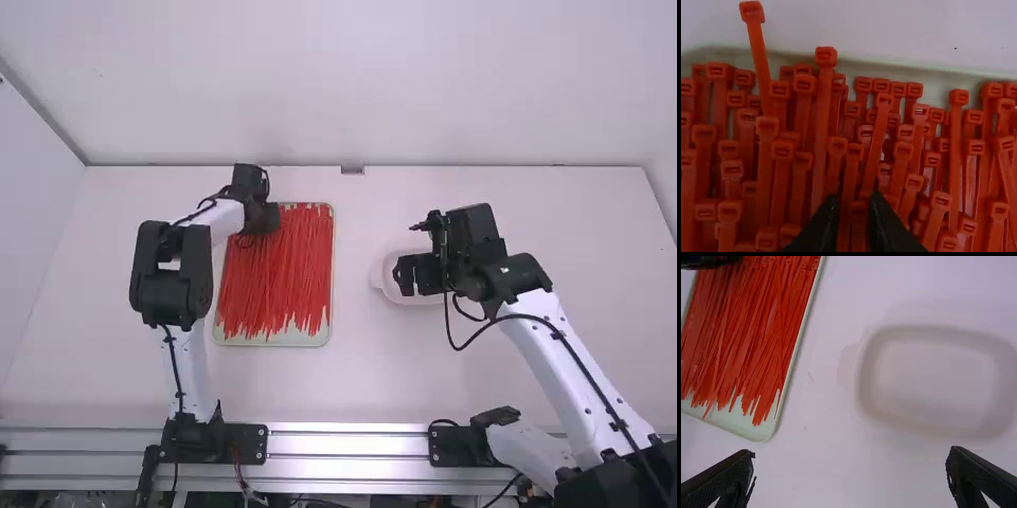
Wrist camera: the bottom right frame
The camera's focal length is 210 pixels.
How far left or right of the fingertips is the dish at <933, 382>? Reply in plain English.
Measured sideways from the fingers, the position of the dish at <933, 382> is 11 centimeters right.
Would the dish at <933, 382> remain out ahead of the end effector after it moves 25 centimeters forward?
nope
